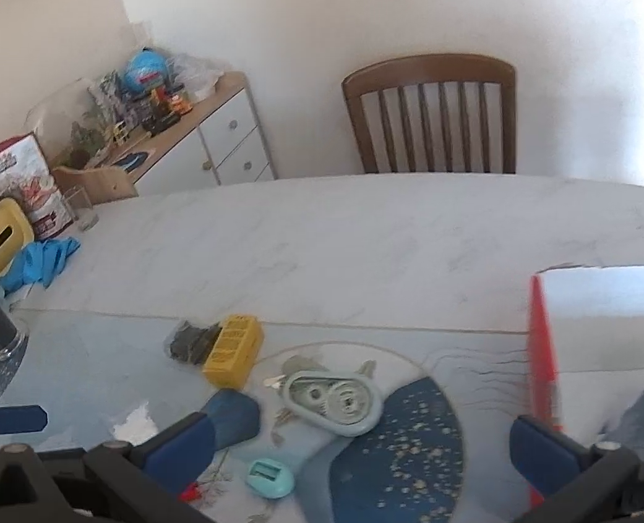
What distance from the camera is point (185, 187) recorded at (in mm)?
1088

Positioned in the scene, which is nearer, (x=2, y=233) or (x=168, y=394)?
(x=168, y=394)

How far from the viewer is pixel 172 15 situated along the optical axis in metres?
1.26

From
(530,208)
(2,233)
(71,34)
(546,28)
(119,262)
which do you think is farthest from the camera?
(71,34)

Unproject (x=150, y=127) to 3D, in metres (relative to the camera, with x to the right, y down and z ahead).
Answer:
(-0.471, -0.374, 1.165)

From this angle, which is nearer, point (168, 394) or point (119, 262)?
point (168, 394)

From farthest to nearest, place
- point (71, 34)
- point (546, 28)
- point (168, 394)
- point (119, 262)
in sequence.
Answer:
point (71, 34) > point (546, 28) > point (119, 262) > point (168, 394)

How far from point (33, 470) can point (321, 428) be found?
0.32m

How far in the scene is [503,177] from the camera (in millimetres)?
601

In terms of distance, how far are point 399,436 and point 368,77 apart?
1015mm

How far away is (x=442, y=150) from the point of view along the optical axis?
125.5 cm

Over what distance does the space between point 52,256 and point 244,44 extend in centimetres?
87.2

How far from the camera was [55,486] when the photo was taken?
0.214 feet

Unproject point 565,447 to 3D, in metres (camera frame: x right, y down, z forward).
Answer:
(0.055, 0.041, 0.087)

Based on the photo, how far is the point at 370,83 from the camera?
1148 millimetres

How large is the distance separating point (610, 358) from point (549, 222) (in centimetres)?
22.7

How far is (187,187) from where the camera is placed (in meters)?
1.09

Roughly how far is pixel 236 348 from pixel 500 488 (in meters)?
0.27

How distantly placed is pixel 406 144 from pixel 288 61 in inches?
16.91

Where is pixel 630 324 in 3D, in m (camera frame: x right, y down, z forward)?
(0.233, 0.043, 0.292)

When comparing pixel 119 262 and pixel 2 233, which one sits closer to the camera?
pixel 119 262

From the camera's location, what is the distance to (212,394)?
426 millimetres

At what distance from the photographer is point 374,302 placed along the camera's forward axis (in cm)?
47.2
